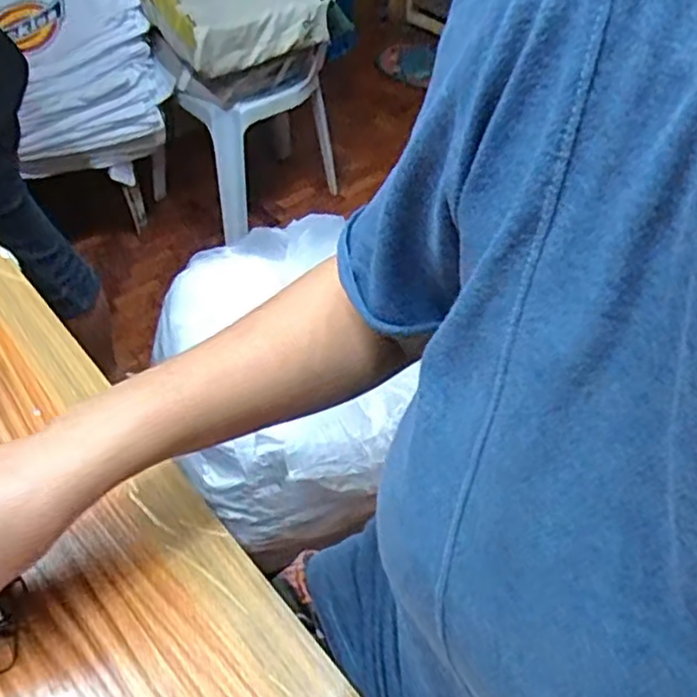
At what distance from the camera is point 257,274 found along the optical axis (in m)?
1.163

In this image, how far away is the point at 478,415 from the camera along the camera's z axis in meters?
0.225

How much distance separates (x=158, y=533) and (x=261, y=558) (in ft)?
2.732

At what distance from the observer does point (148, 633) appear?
36.2cm

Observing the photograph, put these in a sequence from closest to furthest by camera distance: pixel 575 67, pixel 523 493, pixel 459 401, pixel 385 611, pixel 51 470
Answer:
pixel 575 67 < pixel 523 493 < pixel 459 401 < pixel 51 470 < pixel 385 611

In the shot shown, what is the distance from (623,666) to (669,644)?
1.5 centimetres

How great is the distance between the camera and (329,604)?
1.498 ft

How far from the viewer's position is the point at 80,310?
4.205 ft

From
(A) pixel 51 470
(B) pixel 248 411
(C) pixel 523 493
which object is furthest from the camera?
(B) pixel 248 411

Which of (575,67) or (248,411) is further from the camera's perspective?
(248,411)

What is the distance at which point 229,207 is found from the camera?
190.6 centimetres

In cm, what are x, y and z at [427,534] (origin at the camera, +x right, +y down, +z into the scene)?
(2.8, 6.5, 24.0)

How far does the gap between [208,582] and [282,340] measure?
14.1 cm

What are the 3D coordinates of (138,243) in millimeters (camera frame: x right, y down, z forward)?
(-626, -313, 2027)

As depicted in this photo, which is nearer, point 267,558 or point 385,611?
point 385,611

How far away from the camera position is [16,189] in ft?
3.524

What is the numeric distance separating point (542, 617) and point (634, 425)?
2.66 inches

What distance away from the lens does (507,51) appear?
0.203m

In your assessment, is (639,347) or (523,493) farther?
(523,493)

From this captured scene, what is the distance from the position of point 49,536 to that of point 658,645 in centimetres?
25.8

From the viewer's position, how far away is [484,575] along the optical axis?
8.81 inches

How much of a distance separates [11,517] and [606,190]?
28.1 centimetres

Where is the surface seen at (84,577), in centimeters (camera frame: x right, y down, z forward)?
(-14.7, 12.7, 38.2)
